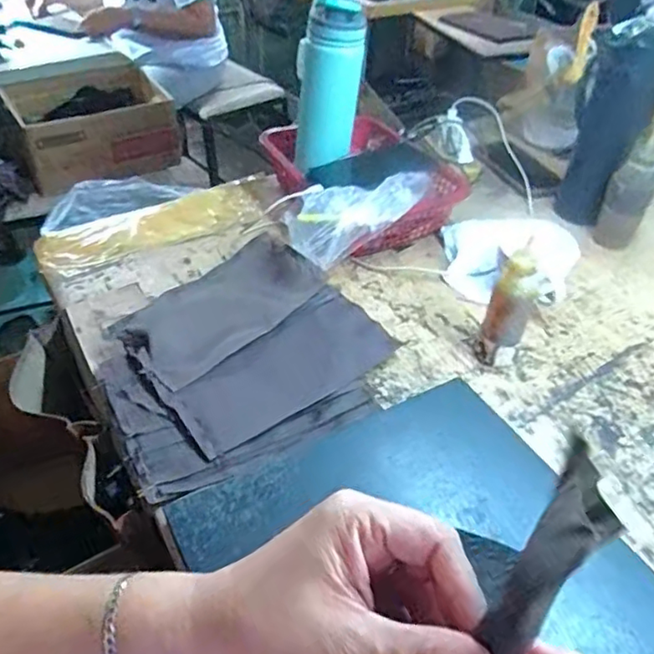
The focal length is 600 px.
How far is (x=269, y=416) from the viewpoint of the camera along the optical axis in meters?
0.566

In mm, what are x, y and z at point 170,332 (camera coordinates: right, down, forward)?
(-160, 6, 618)

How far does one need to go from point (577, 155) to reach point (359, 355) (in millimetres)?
487

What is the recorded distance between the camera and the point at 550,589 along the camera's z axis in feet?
0.638

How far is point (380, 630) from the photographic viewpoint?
219 mm

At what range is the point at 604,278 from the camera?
30.45 inches

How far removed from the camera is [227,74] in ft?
6.926

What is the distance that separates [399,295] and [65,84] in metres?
1.359

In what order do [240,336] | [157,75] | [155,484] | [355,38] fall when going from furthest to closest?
[157,75]
[355,38]
[240,336]
[155,484]

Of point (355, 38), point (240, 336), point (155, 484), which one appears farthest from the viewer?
point (355, 38)

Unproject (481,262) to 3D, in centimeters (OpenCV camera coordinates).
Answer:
(19.0, -8.0, 74.2)

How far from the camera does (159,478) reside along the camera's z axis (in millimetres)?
507

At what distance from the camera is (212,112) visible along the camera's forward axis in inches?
78.55

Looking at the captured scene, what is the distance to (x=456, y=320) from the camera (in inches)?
27.31

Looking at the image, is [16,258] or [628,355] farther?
[16,258]

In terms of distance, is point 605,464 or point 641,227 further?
point 641,227

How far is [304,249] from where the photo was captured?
0.700 meters

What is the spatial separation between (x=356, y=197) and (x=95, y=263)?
1.085 ft

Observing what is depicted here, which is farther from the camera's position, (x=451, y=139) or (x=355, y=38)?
(x=451, y=139)

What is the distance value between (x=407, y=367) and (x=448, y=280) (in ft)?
0.545

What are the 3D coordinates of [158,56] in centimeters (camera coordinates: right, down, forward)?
(-54.5, -87.5, 195.4)

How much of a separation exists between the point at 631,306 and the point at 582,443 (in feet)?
0.797

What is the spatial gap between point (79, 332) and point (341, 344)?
28.2cm
